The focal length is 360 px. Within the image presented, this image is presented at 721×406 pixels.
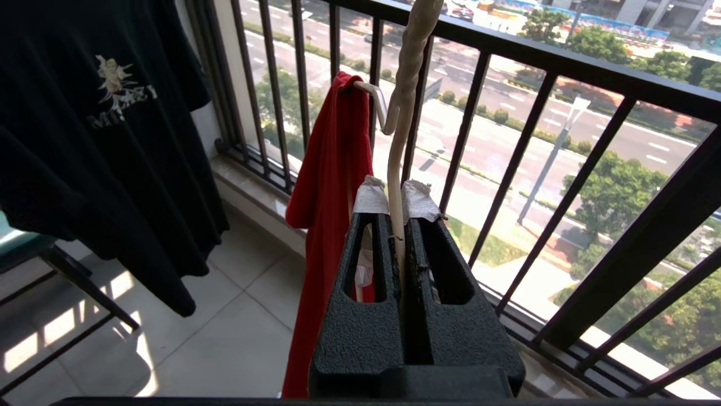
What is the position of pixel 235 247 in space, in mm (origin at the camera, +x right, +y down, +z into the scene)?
(-537, 194, 1602)

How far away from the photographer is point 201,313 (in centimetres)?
139.9

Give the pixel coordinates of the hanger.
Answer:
(403, 101)

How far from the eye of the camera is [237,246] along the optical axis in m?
1.607

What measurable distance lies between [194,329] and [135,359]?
0.699 feet

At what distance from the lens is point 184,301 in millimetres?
840

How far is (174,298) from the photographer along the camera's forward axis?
2.662 ft

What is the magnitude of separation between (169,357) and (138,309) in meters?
0.266

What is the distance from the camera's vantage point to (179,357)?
1.294 meters

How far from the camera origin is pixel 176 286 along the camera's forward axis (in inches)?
31.87

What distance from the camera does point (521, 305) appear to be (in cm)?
117.8

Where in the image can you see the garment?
[329, 197]

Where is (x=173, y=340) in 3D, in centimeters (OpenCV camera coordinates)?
(-68.3, 50.7, 134.1)

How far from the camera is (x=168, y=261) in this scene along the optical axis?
2.595ft
